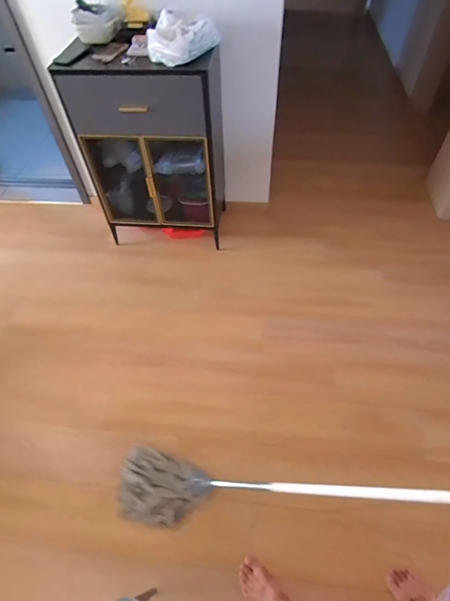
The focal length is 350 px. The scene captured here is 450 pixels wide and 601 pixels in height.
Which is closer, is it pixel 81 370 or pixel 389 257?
pixel 81 370

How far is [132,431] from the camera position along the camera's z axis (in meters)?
1.291

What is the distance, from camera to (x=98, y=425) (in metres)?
1.317

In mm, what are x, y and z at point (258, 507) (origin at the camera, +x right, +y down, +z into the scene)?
(113, 689, 1170)

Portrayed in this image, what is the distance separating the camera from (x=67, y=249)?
5.703 feet

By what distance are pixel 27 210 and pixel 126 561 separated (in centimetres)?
165.0

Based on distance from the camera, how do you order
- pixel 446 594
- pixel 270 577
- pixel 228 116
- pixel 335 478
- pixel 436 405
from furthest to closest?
pixel 228 116
pixel 436 405
pixel 335 478
pixel 270 577
pixel 446 594

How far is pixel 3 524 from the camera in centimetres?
116.7

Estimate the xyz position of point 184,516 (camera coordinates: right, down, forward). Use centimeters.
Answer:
(-13.3, 70.2, 114.0)

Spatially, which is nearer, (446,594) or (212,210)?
(446,594)

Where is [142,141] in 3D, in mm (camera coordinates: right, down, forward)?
(-324, -620, 1372)

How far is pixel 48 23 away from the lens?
1268 mm

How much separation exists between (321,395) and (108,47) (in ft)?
4.939

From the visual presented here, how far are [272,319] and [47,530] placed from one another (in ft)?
3.742

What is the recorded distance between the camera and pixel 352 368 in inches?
56.70

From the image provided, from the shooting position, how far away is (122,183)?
5.235 feet

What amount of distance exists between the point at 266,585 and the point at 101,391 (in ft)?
2.818

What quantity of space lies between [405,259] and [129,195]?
1.361 meters

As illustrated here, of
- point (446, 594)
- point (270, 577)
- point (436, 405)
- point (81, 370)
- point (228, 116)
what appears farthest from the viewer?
point (228, 116)

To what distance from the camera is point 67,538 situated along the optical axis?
3.683ft

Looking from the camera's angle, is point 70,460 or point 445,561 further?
point 70,460

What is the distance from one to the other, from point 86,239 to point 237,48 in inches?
42.81

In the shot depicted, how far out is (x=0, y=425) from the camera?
1.362 m
